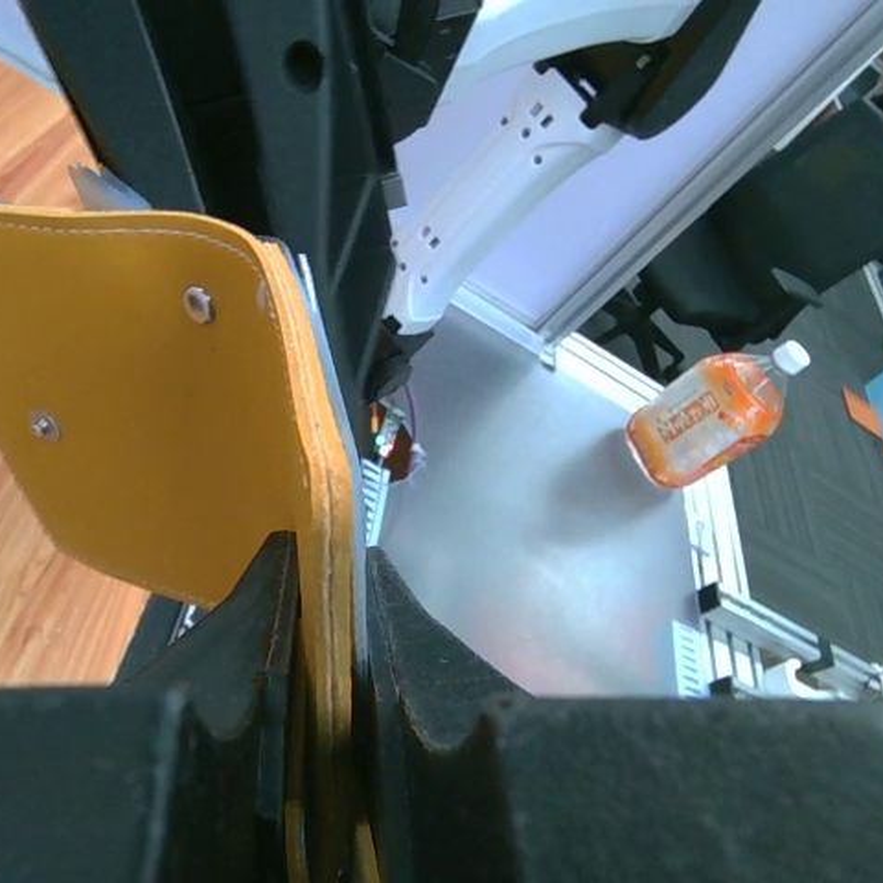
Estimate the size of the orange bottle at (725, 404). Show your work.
True size ≈ 20.0 cm
Edges: (638, 460), (806, 353)
Apparent size = sqrt((806 - 638)^2 + (460 - 353)^2) = 199 px
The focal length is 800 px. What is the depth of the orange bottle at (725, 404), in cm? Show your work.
Depth = focal length * true size / apparent size = 800 * 20.0 / 199 = 80.4 cm
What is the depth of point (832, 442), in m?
3.388
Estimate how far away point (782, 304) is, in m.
2.226
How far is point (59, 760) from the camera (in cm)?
3.2
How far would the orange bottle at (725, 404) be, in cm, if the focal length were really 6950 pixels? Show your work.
Depth = focal length * true size / apparent size = 6950 * 20.0 / 199 = 698.5 cm
